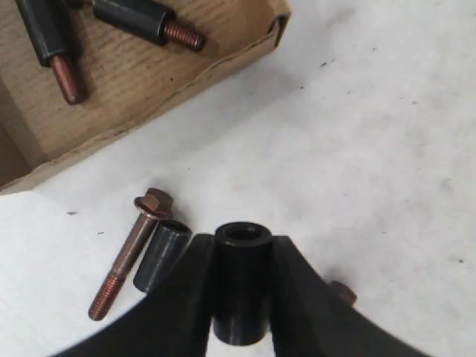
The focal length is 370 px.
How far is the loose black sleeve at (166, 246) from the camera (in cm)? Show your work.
True span: about 3.7 cm
Edge pixels: (144, 292), (179, 222)
Span in the image = sqrt((179 - 144)^2 + (292 - 222)^2) = 78 px
Depth = focal length * true span / span in the image = 370 * 3.7 / 78 = 17.6 cm
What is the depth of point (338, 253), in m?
0.19
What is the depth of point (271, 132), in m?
0.18
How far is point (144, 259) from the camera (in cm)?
17.9
